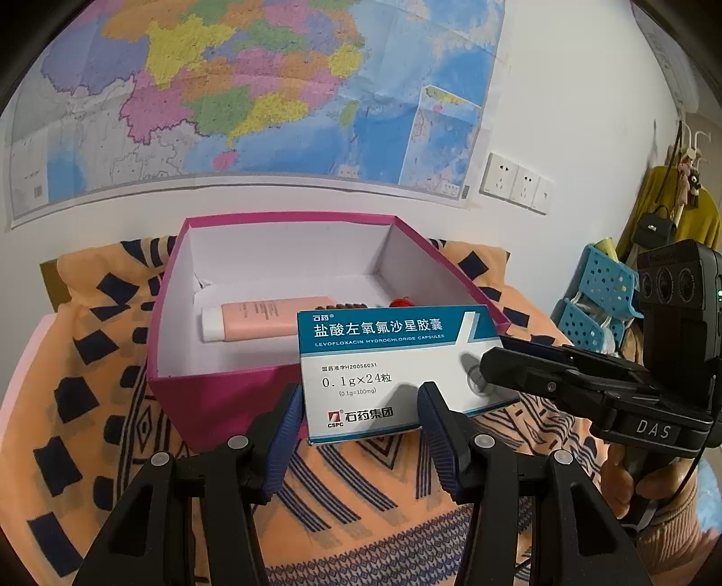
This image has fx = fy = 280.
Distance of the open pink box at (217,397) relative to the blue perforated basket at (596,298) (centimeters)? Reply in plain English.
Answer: The real-world distance between the blue perforated basket at (596,298) and the open pink box at (217,397) is approximately 105.1 centimeters.
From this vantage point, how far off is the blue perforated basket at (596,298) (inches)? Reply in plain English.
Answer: Along the camera's viewing axis, the blue perforated basket at (596,298) is 27.5 inches out.
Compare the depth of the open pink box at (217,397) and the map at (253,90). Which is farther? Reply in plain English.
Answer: When the open pink box at (217,397) and the map at (253,90) are compared by camera distance, the farther is the map.
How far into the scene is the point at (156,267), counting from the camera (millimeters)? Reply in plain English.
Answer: The depth of the point at (156,267) is 329 millimeters.
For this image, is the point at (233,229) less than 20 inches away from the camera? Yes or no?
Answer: yes
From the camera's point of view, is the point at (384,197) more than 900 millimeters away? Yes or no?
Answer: no
